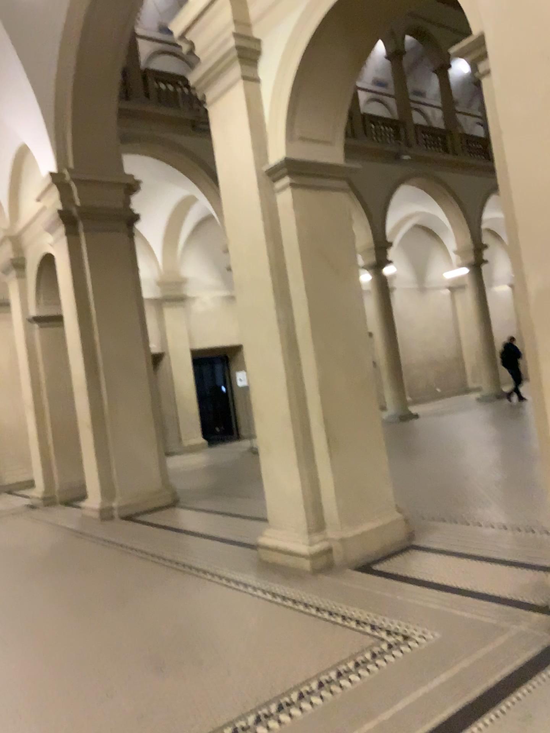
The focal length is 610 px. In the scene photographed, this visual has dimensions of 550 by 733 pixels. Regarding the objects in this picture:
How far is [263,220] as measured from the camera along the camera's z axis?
491cm

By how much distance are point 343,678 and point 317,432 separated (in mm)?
1992

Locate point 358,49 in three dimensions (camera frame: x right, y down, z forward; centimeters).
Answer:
(65, -239, 472)

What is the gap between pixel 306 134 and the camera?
4863 millimetres

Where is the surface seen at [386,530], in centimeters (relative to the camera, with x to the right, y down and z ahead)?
(91, 138, 495)

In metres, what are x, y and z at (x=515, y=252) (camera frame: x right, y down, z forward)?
(1.32, -0.58, 3.35)

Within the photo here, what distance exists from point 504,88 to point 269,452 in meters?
3.09

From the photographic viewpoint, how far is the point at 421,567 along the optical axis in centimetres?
456

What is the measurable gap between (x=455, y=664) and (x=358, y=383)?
2.27m

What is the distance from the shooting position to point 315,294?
16.0 ft

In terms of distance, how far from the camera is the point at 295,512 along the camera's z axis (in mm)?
4867

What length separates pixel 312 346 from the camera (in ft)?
15.8

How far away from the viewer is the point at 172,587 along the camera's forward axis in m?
4.85

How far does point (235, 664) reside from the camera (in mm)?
3387

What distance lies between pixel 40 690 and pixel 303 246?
3482mm

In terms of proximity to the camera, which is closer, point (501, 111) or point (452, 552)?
point (501, 111)

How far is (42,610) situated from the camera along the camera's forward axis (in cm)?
476

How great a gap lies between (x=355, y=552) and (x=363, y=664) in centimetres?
163

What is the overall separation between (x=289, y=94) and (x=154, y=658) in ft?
13.2
